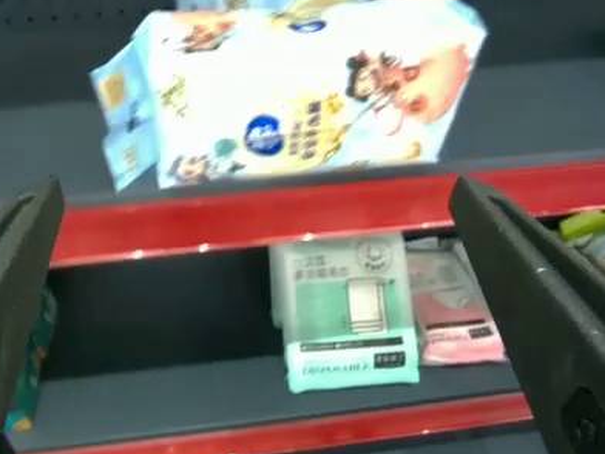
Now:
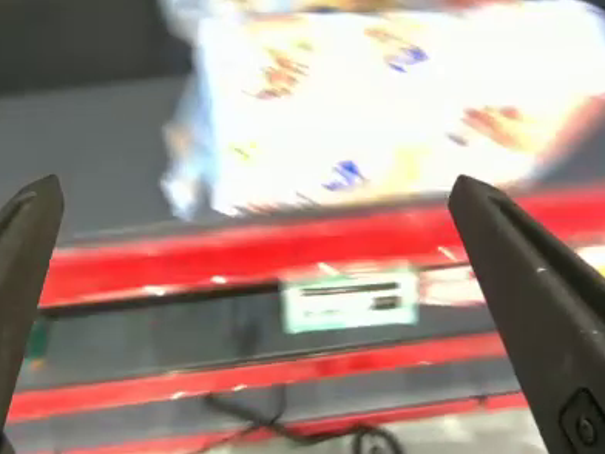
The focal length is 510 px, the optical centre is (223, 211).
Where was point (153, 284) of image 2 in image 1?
[156, 251]
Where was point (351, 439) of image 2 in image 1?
out of view
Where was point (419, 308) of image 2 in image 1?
[419, 367]
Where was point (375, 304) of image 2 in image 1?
[377, 361]
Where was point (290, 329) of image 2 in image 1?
[293, 388]
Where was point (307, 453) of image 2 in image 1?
out of view
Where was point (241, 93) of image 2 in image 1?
[239, 44]
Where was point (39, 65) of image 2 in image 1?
[65, 86]
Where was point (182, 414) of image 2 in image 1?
out of view
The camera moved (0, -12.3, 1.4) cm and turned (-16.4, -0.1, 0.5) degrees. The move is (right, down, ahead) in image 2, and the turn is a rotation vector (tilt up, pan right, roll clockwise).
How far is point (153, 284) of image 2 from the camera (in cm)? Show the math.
Same point in image 1: (156, 251)
Lens distortion: small
With the camera's turn undone = (156, 251) rotated by (16.4, 0.1, -0.5) degrees = (155, 104)
Parallax in y = 104 - 284 = -180 px
Pixels from centre = 104 - 211 = -107 px
Depth = (focal length * move down - pixels from centre * move ahead) / parallax = (510 * (-12.3) - (-107) * 1.4) / (-180) = (-6273 - (-149.8)) / (-180) = -6123.2 / (-180) = 34.0 cm
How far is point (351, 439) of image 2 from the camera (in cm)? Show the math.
Same point in image 1: out of view, so can't triangulate
Depth by eye: about 98.1 cm
